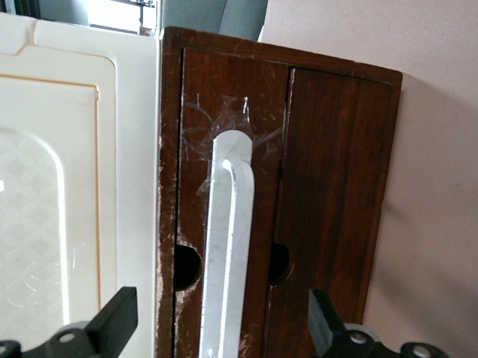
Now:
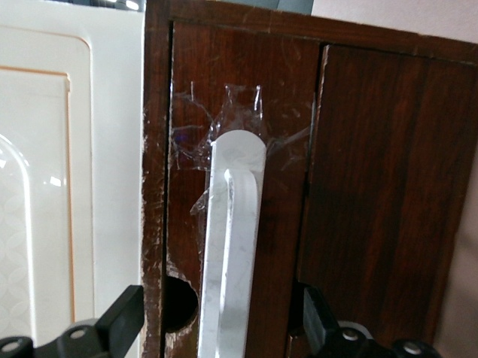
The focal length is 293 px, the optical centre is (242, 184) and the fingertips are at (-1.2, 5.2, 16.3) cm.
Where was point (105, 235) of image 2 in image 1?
[126, 214]
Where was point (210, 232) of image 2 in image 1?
[212, 208]
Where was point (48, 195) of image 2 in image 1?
[79, 184]
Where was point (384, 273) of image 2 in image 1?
[335, 233]
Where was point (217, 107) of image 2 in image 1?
[216, 113]
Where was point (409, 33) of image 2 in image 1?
[348, 60]
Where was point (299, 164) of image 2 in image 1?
[275, 154]
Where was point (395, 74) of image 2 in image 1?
[339, 89]
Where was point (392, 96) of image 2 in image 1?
[338, 105]
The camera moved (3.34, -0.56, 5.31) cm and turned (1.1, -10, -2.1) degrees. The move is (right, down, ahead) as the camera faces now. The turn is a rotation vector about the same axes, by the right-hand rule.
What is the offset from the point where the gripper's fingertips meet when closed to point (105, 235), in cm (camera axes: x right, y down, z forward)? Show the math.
Same point in image 1: (126, 214)
Lens distortion: small
Without the rotation = (126, 214) rotated by (-1.1, 10, 2.1) degrees = (181, 215)
Disparity in x = 181 - 105 = 76 px
Pixels from centre = 181 - 242 = -61 px
Depth = (focal length * move right - pixels from centre * move ahead) / disparity = (293 * 3.34 - (-61) * 5.31) / 76 = (978.62 - (-323.91)) / 76 = 1302.53 / 76 = 17.1 cm
Right of the camera = (x - centre x) * depth / focal length = (105 - 242) * 17.1 / 293 = -8.0 cm
Down from the camera = (y - centre y) * depth / focal length = (235 - 184) * 17.1 / 293 = 3.0 cm
From the fingertips = (right, down, depth) - fingertips = (-8.0, 3.0, 17.1) - (-1.2, 5.2, 16.3) = (-6.8, -2.2, 0.8) cm
Is that point where the fingertips would close? no
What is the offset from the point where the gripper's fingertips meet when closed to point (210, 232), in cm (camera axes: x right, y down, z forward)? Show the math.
Same point in image 1: (212, 208)
Lens distortion: small
Without the rotation = (212, 208) rotated by (-1.1, 10, 2.1) degrees = (262, 213)
Disparity in x = 262 - 210 = 52 px
Pixels from centre = 262 - 242 = 20 px
Depth = (focal length * move right - pixels from centre * move ahead) / disparity = (293 * 3.34 - 20 * 5.31) / 52 = (978.62 - 106.2) / 52 = 872.42 / 52 = 16.8 cm
Right of the camera = (x - centre x) * depth / focal length = (210 - 242) * 16.8 / 293 = -1.8 cm
Down from the camera = (y - centre y) * depth / focal length = (232 - 184) * 16.8 / 293 = 2.8 cm
From the fingertips = (right, down, depth) - fingertips = (-1.8, 2.8, 16.8) - (-1.2, 5.2, 16.3) = (-0.6, -2.4, 0.5) cm
Is that point where the fingertips would close? no
